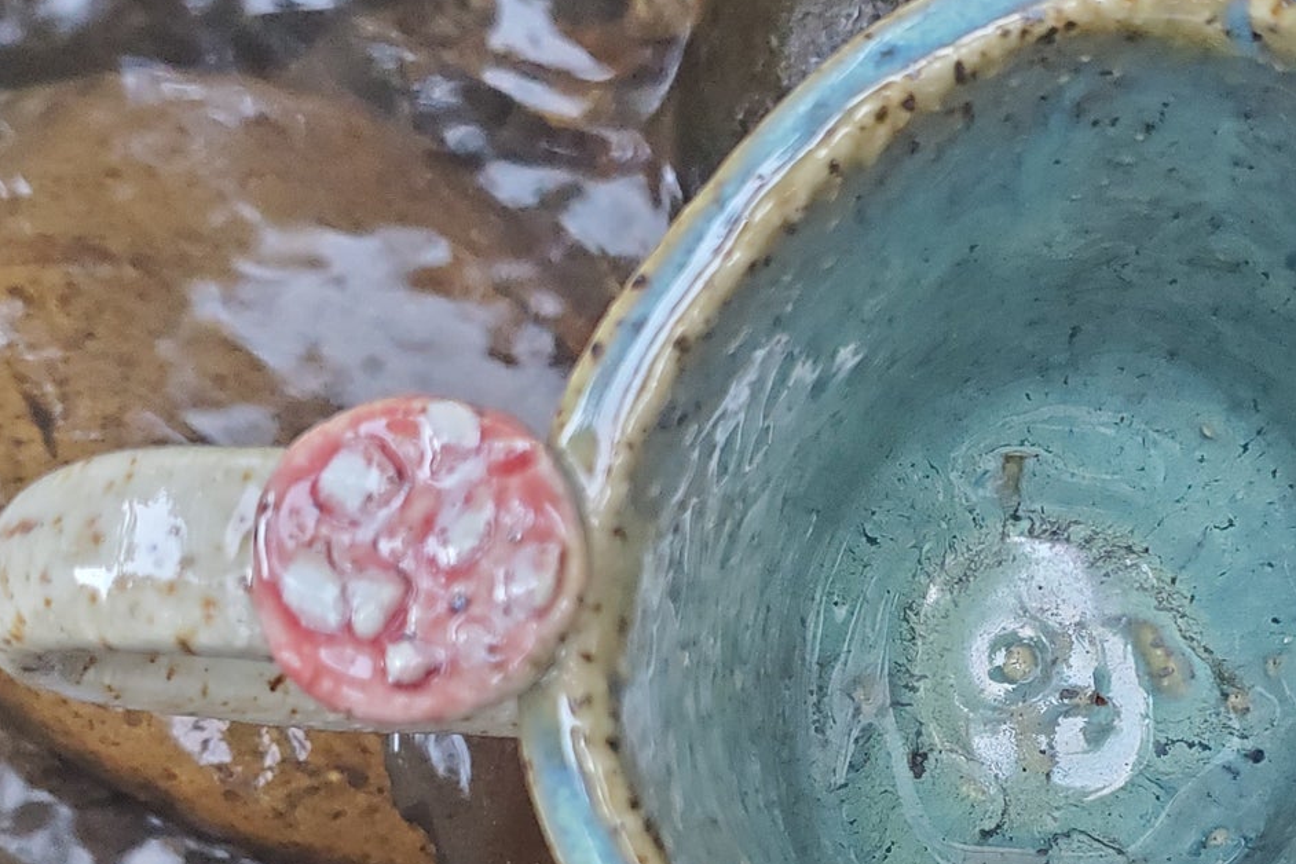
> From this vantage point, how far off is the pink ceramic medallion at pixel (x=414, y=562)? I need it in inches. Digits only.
5.9
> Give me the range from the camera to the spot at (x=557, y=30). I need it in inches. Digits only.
10.8
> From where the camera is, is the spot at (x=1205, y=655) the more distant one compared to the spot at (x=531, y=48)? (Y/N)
N.
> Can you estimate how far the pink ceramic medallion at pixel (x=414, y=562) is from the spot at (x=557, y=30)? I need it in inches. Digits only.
5.6
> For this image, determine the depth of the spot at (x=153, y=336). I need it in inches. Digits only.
10.1
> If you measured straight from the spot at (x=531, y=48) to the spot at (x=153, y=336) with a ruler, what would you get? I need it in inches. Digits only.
2.2
